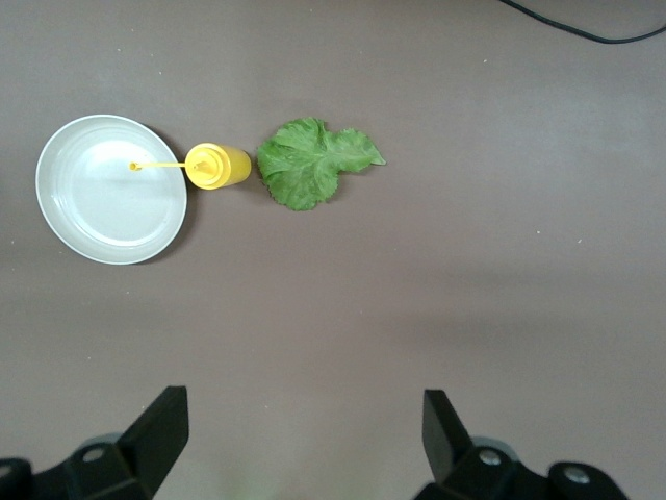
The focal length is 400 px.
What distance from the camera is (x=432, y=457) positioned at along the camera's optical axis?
0.441ft

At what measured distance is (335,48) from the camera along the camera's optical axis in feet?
1.73

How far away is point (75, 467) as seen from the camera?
10.1cm

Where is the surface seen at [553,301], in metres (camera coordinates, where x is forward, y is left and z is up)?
(0.603, -0.328, -0.075)

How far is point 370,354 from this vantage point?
2.017ft

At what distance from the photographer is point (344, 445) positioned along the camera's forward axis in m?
0.65

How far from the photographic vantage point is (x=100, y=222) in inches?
22.03

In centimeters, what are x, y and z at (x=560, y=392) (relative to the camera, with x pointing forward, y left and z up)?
(63.4, -35.7, -22.3)

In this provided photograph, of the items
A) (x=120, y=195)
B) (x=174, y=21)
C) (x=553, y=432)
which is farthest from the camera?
(x=553, y=432)

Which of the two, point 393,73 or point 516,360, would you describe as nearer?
point 393,73

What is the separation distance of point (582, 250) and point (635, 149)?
0.16 m

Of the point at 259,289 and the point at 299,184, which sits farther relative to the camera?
the point at 259,289

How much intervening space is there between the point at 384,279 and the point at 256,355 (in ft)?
0.74

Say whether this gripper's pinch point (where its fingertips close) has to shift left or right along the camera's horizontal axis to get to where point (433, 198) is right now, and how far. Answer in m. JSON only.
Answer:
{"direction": "right", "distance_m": 0.149}

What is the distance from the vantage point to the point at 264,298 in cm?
59.4

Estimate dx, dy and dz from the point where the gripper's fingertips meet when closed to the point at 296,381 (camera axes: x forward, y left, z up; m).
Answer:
(0.458, 0.050, -0.141)

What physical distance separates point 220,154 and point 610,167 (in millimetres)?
530

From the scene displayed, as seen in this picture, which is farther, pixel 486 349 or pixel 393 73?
pixel 486 349

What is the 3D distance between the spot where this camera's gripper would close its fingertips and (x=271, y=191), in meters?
0.42

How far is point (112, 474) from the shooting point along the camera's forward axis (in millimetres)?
98

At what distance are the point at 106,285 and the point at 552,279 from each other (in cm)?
65.8

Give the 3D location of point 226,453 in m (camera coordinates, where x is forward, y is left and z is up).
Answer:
(0.645, 0.176, -0.325)

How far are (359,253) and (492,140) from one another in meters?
0.24

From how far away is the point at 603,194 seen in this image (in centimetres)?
57.3

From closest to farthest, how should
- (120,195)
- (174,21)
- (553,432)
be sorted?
(174,21)
(120,195)
(553,432)

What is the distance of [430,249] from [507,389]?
0.26m

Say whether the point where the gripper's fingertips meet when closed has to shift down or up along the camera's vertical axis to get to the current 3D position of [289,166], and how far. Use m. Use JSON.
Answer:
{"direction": "up", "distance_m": 0.174}
